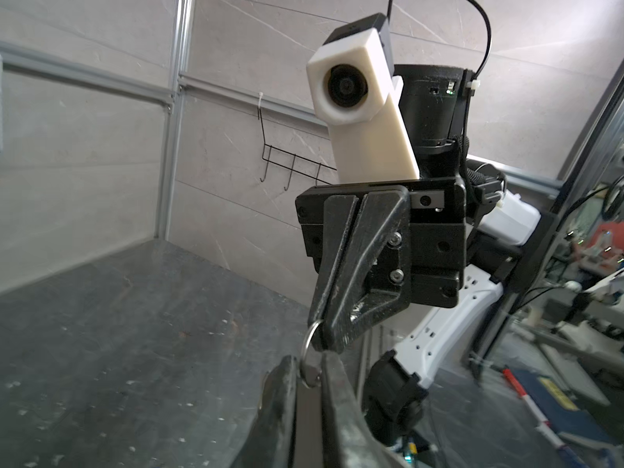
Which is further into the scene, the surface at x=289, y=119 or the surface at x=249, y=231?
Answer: The surface at x=249, y=231.
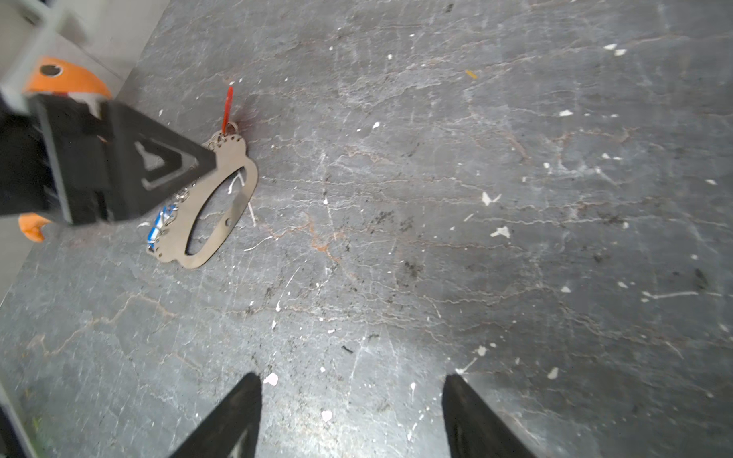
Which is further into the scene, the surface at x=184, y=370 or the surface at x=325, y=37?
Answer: The surface at x=325, y=37.
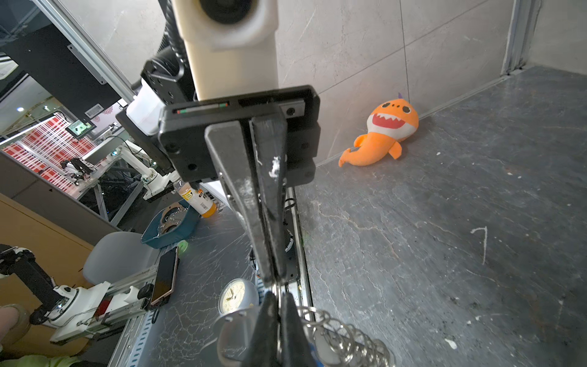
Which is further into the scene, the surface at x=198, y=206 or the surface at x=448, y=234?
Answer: The surface at x=198, y=206.
